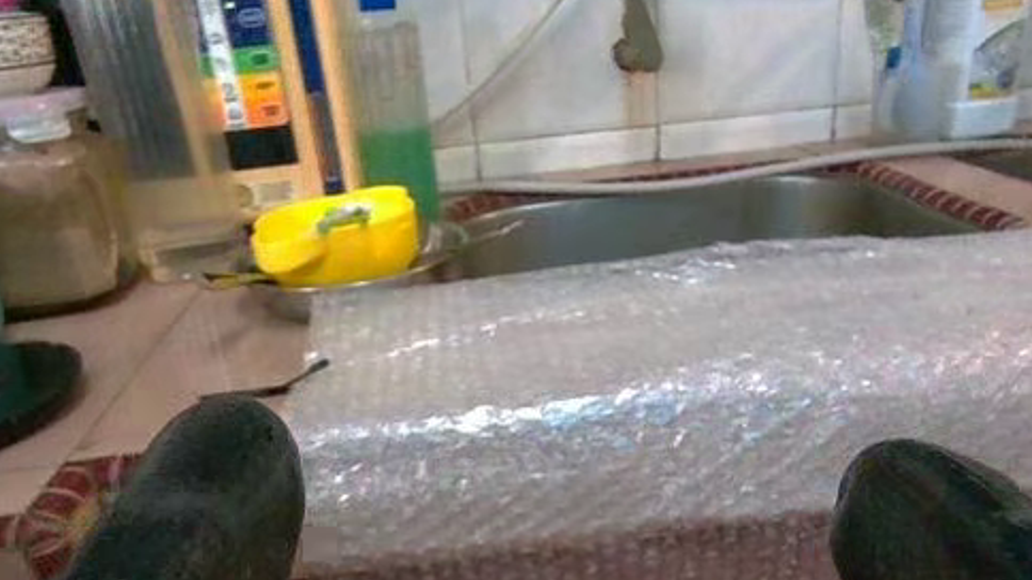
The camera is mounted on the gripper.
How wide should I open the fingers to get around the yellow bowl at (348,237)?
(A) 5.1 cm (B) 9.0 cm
(A) 5.1 cm
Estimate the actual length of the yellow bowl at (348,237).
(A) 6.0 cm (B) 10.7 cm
(B) 10.7 cm
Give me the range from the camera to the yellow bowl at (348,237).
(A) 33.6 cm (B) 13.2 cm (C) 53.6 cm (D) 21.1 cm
(C) 53.6 cm
